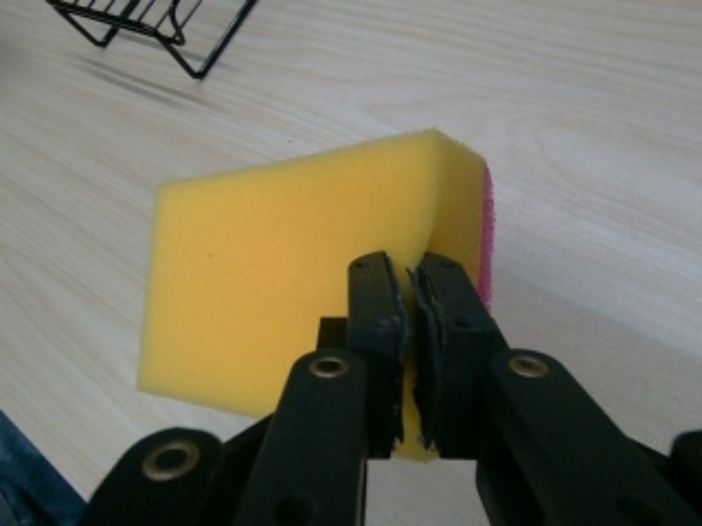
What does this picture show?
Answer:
A black gripper is holding a yellow sponge with a pink side above a light wood-grain surface, with part of a black wire rack in the background.
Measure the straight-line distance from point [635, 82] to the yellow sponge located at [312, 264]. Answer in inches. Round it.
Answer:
7
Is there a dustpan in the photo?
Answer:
No, there is no dustpan in view.
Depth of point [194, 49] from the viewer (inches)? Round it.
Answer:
12
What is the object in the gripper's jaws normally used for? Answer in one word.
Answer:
Cleaning
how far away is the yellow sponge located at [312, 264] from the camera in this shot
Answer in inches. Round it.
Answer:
5
